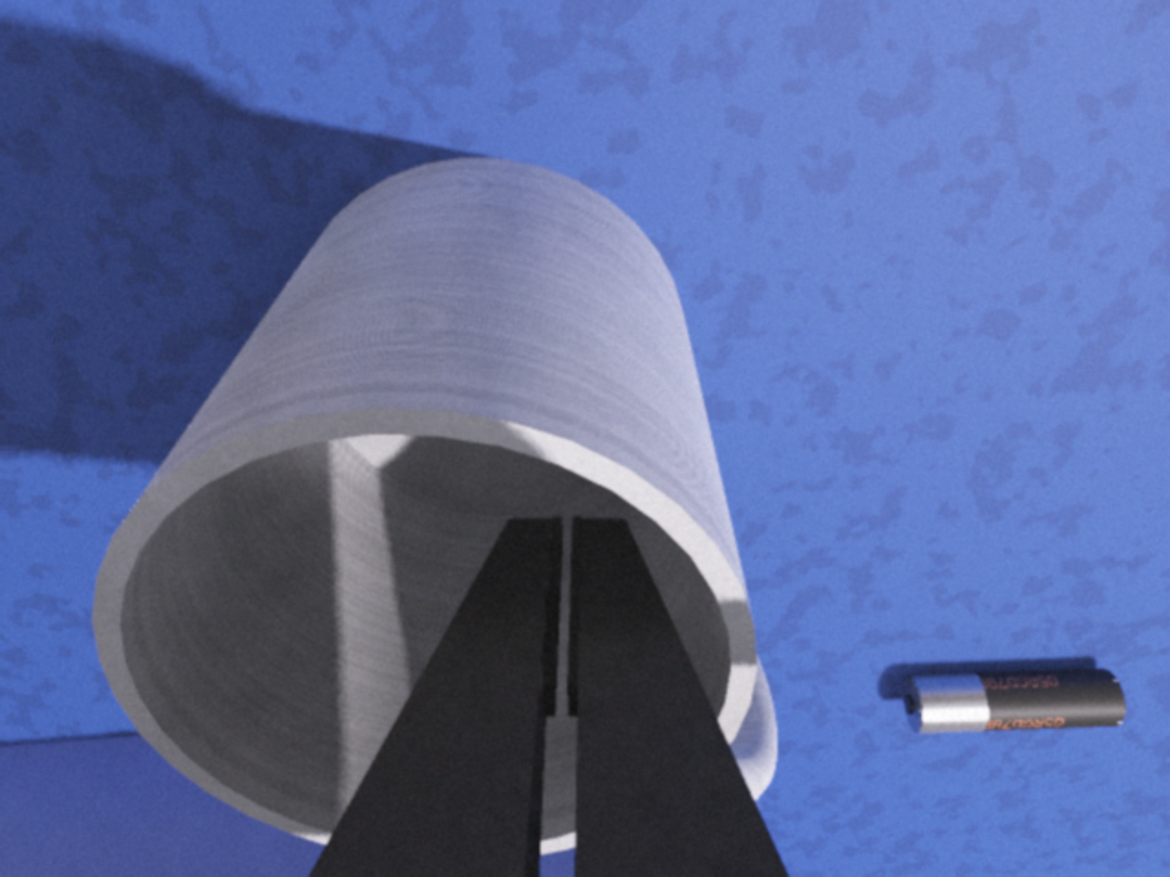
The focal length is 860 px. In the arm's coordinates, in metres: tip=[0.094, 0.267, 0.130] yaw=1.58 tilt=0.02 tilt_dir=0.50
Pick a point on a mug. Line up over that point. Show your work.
Mug: at (395, 530)
Going straight down, the gripper lands at: (570, 353)
Offset right in the image ≈ -0.034 m
Offset up in the image ≈ -0.032 m
Image right, in the arm's axes = (cos(yaw), sin(yaw)) = (cos(1.58), sin(1.58)) = (-0.009, 1.000)
Image up, in the arm's axes = (-sin(yaw), cos(yaw)) = (-1.000, -0.009)
Move = offset right × image right + offset up × image up = -0.034 × (-0.009, 1.000) + (-0.032) × (-1.000, -0.009) = (0.032, -0.034) m
New position = tip + move = (0.094, 0.267) + (0.032, -0.034) = (0.126, 0.233) m
Length of the move = √(0.032² + (-0.034)²) = 0.047 m
Lined up before the move (within 0.02 m)? 0.047 ≥ 0.02, so no
